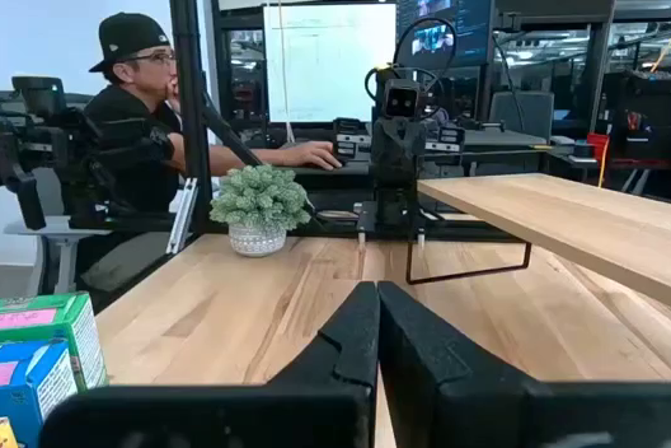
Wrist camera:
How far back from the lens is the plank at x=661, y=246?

Approximately 299 millimetres.

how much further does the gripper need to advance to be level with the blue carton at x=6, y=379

About 63 millimetres along the axis.

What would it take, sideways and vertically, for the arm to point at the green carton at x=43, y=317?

It needs 197 millimetres to the left and 87 millimetres down.

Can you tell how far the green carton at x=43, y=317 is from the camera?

Estimated at 256 millimetres.

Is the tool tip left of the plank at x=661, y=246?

Yes

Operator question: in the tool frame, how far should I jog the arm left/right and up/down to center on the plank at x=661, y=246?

To center the plank at x=661, y=246 on the tool axis, the gripper moves 223 millimetres to the right and 62 millimetres down.

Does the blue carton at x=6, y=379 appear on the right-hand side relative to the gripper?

No

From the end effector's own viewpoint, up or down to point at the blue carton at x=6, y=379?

Down.

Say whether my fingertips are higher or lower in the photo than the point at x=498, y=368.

In the photo, the fingertips appear higher than the point at x=498, y=368.

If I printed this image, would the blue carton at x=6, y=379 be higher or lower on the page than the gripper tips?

In the image, the blue carton at x=6, y=379 appears lower than the gripper tips.

